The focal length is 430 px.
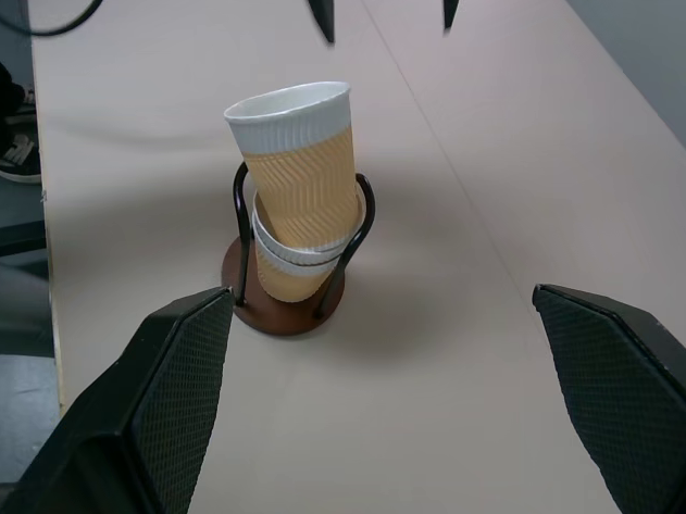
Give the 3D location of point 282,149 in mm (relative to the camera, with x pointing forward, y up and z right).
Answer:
(216, 54, -31)

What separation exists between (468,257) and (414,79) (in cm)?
24.0

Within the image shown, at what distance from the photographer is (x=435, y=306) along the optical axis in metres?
0.387

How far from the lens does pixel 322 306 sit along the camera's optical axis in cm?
33.9

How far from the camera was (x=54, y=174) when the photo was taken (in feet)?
1.175

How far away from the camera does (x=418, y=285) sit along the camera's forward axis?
1.288 ft

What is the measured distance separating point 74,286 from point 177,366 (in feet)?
1.019

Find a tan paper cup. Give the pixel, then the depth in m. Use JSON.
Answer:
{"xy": [291, 262], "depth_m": 0.269}

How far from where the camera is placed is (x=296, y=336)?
0.345 m

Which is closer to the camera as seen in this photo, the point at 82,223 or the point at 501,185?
the point at 82,223

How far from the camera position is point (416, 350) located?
1.192 ft

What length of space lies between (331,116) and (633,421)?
0.603 ft

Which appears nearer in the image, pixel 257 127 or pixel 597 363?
pixel 597 363

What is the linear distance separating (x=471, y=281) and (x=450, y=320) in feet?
0.159

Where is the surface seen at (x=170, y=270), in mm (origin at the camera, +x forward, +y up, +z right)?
(344, -11, -139)

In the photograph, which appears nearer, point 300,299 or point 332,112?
point 332,112

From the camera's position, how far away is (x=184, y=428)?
0.071 m

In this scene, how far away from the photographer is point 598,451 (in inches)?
3.08
